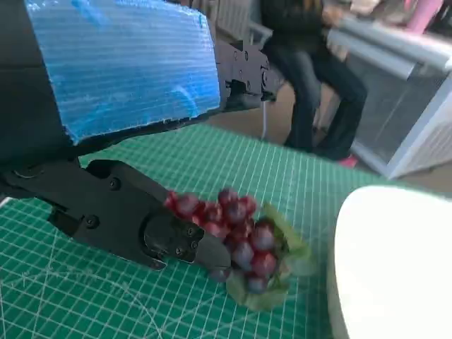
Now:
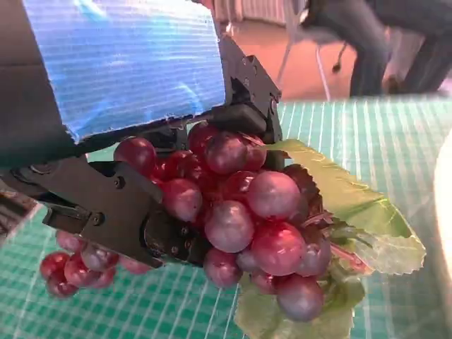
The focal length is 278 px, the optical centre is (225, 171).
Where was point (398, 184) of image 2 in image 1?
[317, 216]
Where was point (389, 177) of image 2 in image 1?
[313, 211]
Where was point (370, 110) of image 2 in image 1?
[310, 164]
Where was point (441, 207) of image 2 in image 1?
[338, 231]
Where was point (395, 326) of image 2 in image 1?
[302, 289]
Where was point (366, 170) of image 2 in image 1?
[300, 204]
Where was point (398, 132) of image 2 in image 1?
[323, 184]
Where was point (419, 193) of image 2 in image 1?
[327, 223]
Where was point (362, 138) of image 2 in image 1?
[302, 182]
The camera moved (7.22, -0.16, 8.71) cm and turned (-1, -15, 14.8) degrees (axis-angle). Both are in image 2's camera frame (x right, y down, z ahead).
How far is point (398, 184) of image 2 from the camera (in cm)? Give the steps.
Same point in image 1: (317, 216)
Lens distortion: small
Corrected for the turn = (317, 216) rotated by (1, 15, -14.8) degrees = (416, 178)
Parallax in x = 416 − 398 = 18 px
Pixels from centre = 416 − 225 = 191 px
Depth = (focal length × move right − pixels from centre × move ahead) ÷ parallax = (278 × 7.22 − 191 × 8.71) ÷ 18 = (2007.16 − 1663.61) ÷ 18 = 343.55 ÷ 18 = 19.1 cm
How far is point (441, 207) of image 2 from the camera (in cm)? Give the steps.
Same point in image 1: (338, 231)
Lens distortion: small
Corrected for the turn = (338, 231) rotated by (1, 15, -14.8) degrees = (448, 189)
Parallax in y = 189 − 207 = -18 px
Pixels from centre = 189 − 171 = 18 px
Depth = (focal length × move down − pixels from centre × move ahead) ÷ parallax = (278 × (-0.16) − 18 × 8.71) ÷ (-18) = (-44.48 − 156.78) ÷ (-18) = -201.26 ÷ (-18) = 11.2 cm
